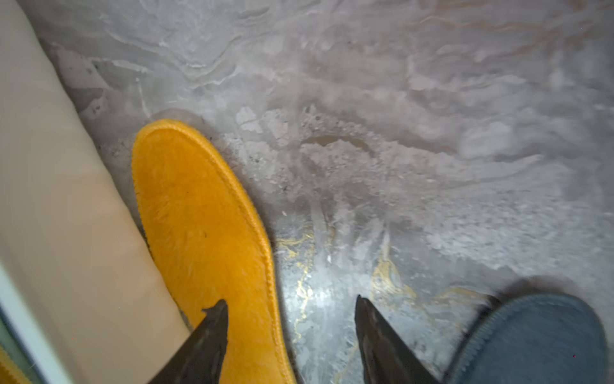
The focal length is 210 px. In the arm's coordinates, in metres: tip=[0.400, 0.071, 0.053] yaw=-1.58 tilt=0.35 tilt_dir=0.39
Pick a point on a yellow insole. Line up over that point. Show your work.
Yellow insole: at (209, 247)
Where the gripper would land: (305, 267)
Error right in the picture: about -0.058 m
Error up in the picture: about 0.012 m
Picture right, in the arm's axes = (cos(yaw), sin(yaw)) = (cos(-1.58), sin(-1.58)) = (-0.009, -1.000)
Picture up, in the arm's axes = (-sin(yaw), cos(yaw)) = (1.000, -0.009)
Move = error right * picture right + error up * picture up = -0.058 * (-0.009, -1.000) + 0.012 * (1.000, -0.009) = (0.013, 0.058) m
New position = tip + move = (0.400, 0.071) + (0.013, 0.058) = (0.413, 0.129) m
Length of the move = sqrt(0.013^2 + 0.058^2) = 0.059 m
Lined up to begin with (within 0.02 m)? 0.059 >= 0.02, so no
